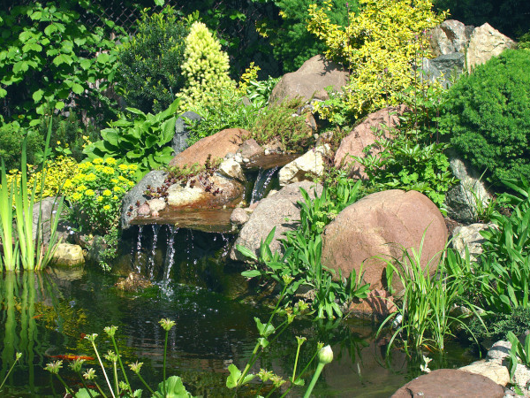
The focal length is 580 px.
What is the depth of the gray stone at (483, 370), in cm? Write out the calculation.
Endpoints: (460, 367), (507, 384)
Real size ≈ 27.5 cm
Apparent size = √((507 − 460)² + (384 − 367)²) = 50 px
Depth = focal length × real size / apparent size = 580 × 27.5 / 50 = 319.0 cm
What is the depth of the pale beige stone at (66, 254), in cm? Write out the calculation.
Endpoints: (51, 260), (85, 260)
Real size ≈ 41.1 cm
Apparent size = 85 − 51 = 34 px
Depth = focal length × real size / apparent size = 580 × 41.1 / 34 = 701.1 cm
